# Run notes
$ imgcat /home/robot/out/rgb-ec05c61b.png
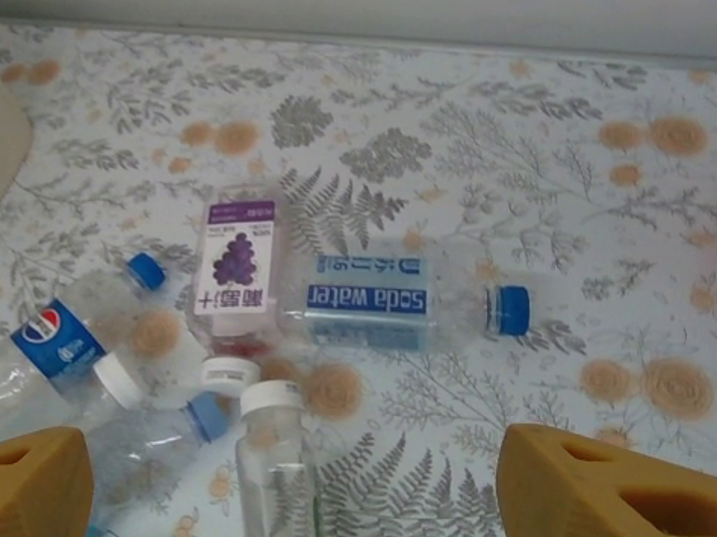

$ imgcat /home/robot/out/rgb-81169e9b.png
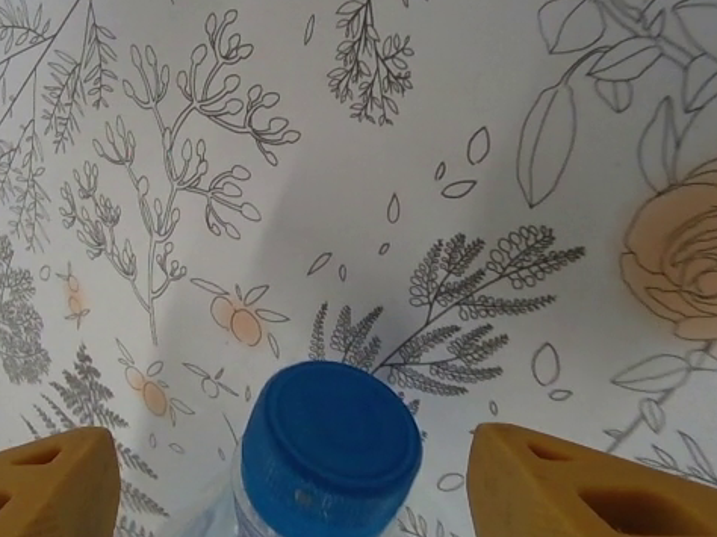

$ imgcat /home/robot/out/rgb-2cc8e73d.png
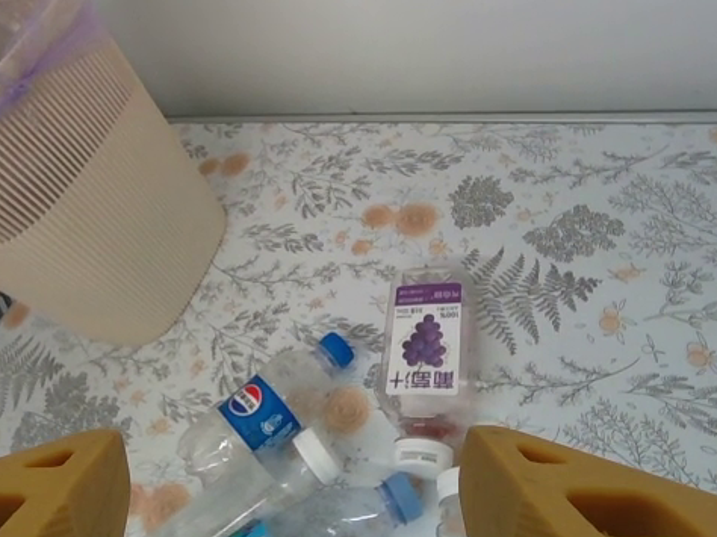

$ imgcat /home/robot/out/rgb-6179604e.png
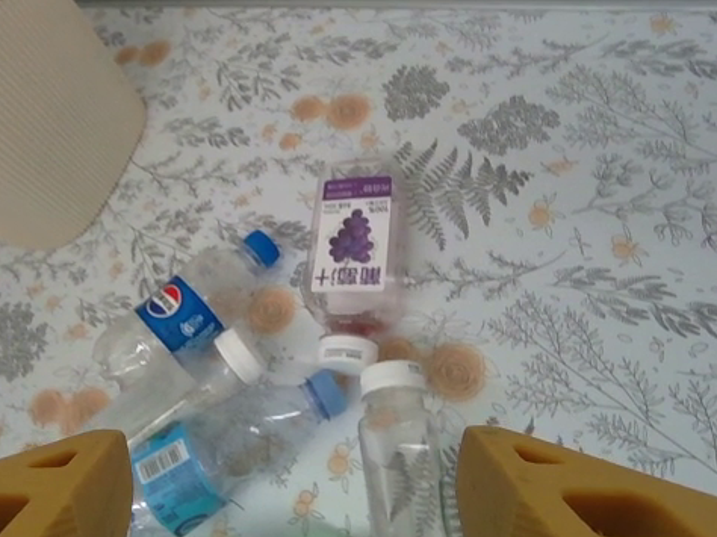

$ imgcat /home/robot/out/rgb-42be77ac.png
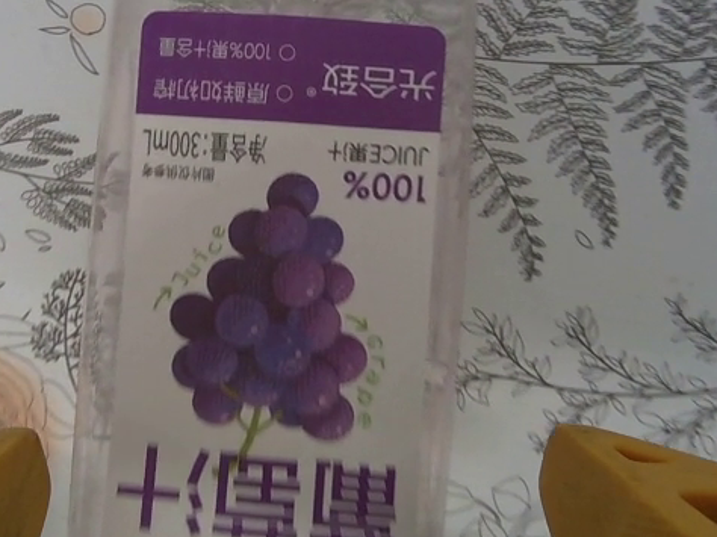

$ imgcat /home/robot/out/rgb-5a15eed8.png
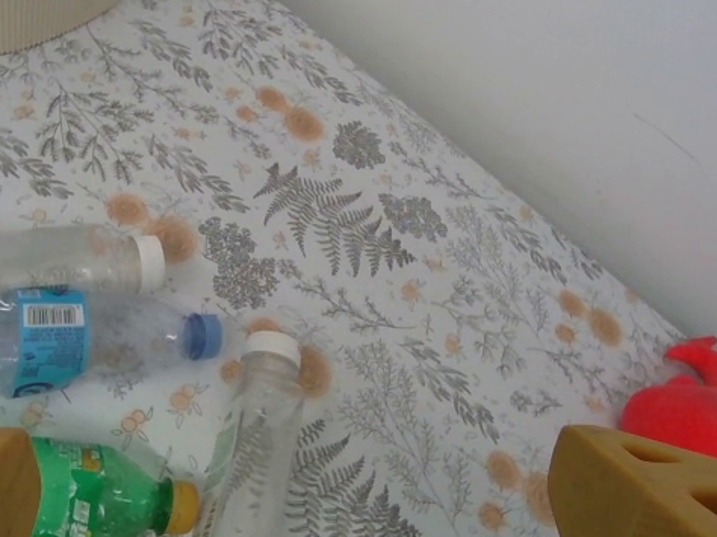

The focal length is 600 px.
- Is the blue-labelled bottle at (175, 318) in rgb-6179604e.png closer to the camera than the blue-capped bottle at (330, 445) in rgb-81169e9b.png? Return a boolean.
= False
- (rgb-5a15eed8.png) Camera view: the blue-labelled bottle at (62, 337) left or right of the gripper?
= left
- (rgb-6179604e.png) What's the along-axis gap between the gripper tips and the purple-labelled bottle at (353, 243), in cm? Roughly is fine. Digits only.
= 31
